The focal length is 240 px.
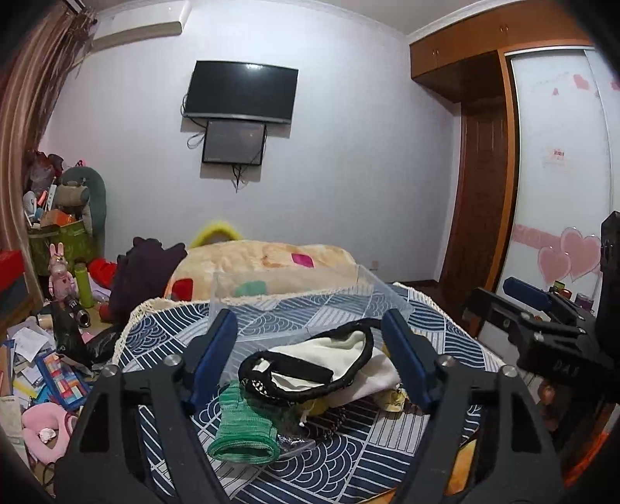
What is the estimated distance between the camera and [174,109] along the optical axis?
121.2 cm

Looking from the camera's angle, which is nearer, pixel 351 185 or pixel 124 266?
pixel 124 266

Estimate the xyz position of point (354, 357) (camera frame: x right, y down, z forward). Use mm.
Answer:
(39, 95, 194)

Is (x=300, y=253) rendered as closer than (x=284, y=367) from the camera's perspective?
No

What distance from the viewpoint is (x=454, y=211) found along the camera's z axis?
209.9 centimetres

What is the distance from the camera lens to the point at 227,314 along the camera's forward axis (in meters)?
0.106

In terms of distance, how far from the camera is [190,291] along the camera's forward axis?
0.642 metres

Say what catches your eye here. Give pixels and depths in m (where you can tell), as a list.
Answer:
- black band [302,368]
- beige blanket [266,264]
- blue patterned cloth [368,458]
- clear plastic box [295,306]
- green knitted glove [244,430]: 0.143 m

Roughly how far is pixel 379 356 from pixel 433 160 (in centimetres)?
229.4

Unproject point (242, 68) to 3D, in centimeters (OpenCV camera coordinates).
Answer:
(-45.7, -122.9, 121.4)

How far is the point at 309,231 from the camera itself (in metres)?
1.779

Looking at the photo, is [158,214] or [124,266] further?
[158,214]

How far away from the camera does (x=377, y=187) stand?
1.852m

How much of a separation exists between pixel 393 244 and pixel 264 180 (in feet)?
4.101

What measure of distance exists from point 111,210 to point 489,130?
3236mm

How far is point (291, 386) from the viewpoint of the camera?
172 mm

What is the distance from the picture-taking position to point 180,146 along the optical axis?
1.310 metres

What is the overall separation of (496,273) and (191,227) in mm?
1992
